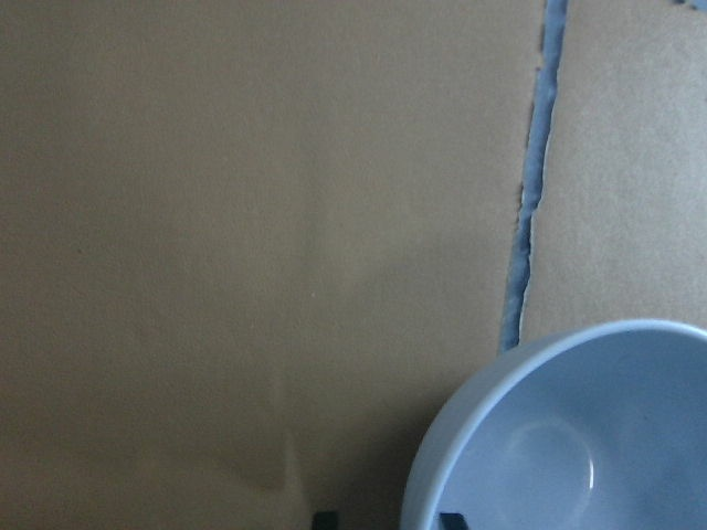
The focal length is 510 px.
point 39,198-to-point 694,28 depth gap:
2 inches
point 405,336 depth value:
7 inches
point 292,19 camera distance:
7 inches
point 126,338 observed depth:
6 inches
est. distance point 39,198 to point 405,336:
5 inches
